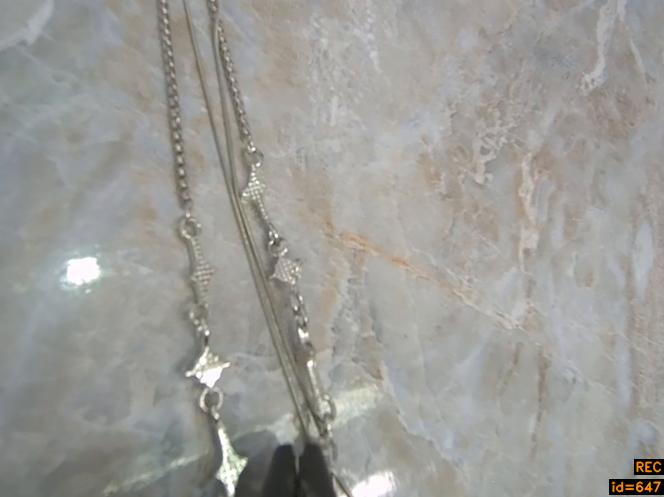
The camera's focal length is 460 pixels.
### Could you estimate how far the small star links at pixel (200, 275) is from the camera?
Approximately 10.2 centimeters.

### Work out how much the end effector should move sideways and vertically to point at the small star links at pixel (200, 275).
About 2.2 centimeters left and 2.8 centimeters up.

